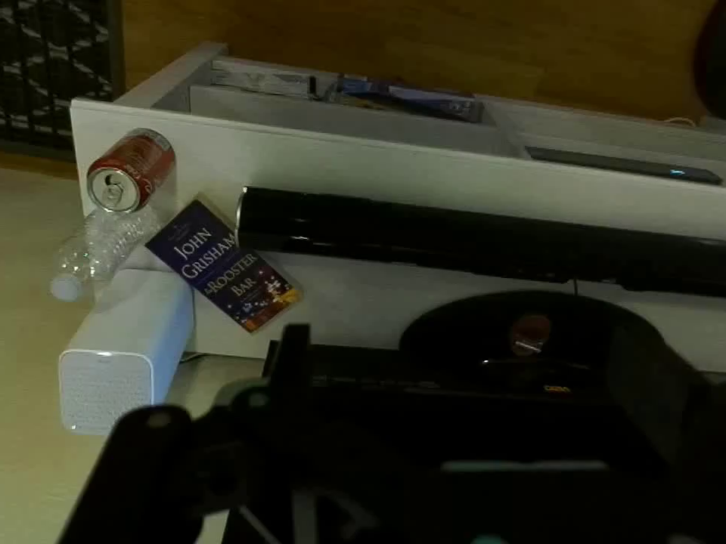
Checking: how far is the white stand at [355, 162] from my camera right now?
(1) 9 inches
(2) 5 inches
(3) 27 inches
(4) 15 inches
(3) 27 inches
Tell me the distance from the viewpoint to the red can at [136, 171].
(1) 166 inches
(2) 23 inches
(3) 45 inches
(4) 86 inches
(2) 23 inches
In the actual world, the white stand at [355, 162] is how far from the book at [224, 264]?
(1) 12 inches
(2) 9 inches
(2) 9 inches
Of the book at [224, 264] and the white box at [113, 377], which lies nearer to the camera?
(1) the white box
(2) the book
(1) the white box
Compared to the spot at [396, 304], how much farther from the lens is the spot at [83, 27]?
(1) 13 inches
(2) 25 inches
(1) 13 inches
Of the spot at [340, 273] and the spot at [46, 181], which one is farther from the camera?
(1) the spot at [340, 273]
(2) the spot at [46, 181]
(2) the spot at [46, 181]
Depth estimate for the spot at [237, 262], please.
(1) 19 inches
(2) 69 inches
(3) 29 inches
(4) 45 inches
(3) 29 inches
